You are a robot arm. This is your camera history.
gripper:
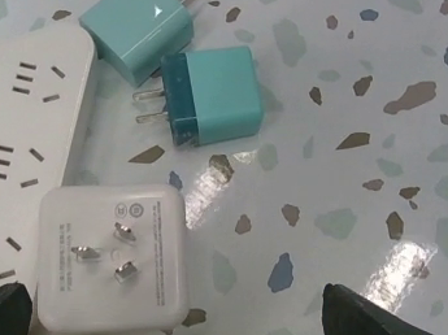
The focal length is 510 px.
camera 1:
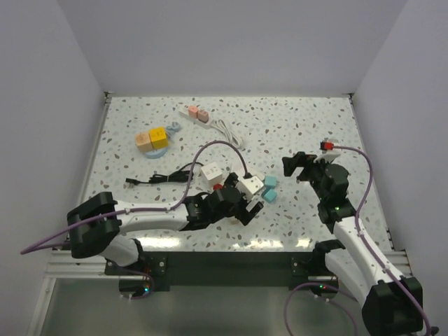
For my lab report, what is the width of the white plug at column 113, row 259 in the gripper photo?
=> I'd estimate 5.5 cm.
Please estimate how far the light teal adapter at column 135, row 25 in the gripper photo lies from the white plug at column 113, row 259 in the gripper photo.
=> That's roughly 12.3 cm.
